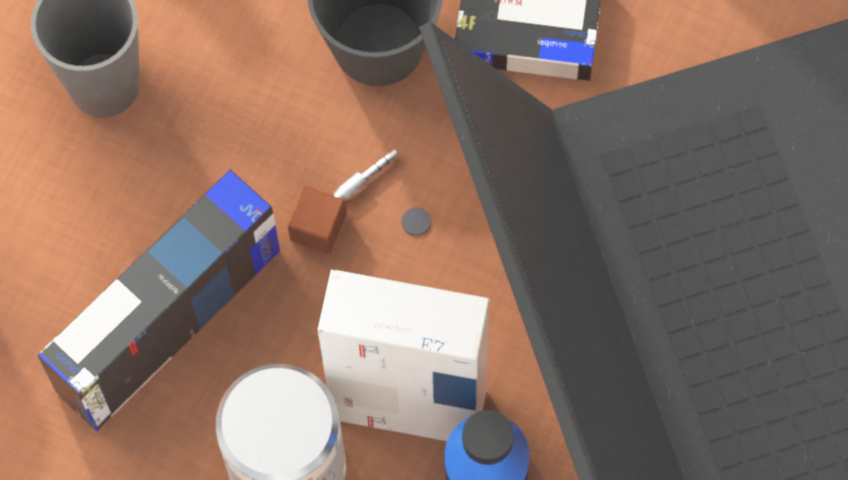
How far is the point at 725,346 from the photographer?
1.72m

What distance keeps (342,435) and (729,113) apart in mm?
334

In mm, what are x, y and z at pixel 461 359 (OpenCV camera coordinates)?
(22, 69, 1543)

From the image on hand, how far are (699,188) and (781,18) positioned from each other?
0.465 feet

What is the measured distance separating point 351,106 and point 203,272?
19.0 cm

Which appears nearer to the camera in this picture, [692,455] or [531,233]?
[531,233]

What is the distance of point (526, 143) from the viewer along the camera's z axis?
1.68m

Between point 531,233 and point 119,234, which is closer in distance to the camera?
point 531,233

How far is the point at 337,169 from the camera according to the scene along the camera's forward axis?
1779 millimetres

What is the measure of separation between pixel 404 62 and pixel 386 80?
0.114 ft

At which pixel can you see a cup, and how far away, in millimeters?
[88,45], 1791 millimeters

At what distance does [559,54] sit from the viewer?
70.00 inches

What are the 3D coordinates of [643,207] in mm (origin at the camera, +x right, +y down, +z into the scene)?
(143, -21, 1753)

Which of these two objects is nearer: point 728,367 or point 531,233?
point 531,233

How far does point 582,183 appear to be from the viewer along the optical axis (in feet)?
5.78

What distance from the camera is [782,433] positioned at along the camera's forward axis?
1.70 metres

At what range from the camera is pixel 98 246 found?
1.76 metres

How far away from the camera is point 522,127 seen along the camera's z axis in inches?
66.28
